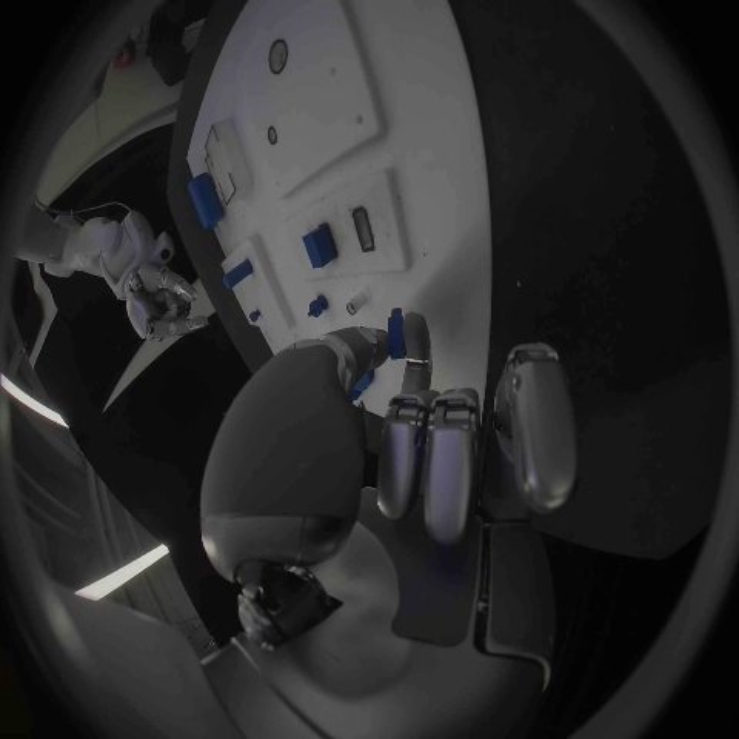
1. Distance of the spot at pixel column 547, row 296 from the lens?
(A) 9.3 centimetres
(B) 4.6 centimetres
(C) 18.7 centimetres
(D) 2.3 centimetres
A
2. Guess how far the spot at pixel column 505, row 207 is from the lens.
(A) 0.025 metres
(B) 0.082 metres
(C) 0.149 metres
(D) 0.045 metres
B
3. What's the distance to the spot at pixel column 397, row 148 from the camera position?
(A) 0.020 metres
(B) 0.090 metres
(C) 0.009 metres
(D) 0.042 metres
B
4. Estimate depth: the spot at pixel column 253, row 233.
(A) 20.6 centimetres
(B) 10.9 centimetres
A
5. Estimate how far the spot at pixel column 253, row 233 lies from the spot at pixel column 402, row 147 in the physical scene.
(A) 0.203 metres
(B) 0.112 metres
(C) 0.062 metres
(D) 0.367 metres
A
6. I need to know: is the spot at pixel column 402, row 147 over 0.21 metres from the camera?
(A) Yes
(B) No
B
